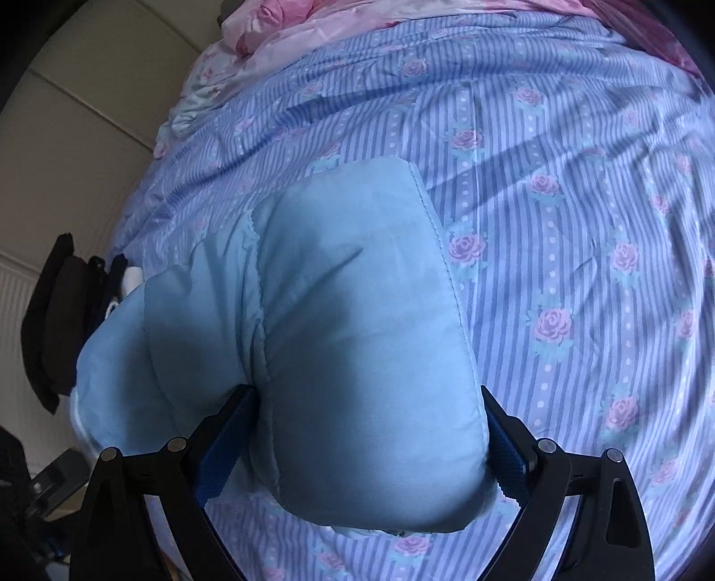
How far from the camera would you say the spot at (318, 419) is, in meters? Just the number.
0.081
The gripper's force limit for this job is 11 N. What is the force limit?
The gripper's force limit is 11 N.
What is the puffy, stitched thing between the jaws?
It is a padded, light blue fabric item that looks folded.
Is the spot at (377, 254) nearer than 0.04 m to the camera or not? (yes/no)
no
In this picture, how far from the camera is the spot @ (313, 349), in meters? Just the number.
0.087
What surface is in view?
It is a soft, wrinkled cloth like a bedsheet, with stripes and roses.
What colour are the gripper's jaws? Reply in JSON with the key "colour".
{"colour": "black"}
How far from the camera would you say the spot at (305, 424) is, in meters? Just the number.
0.084
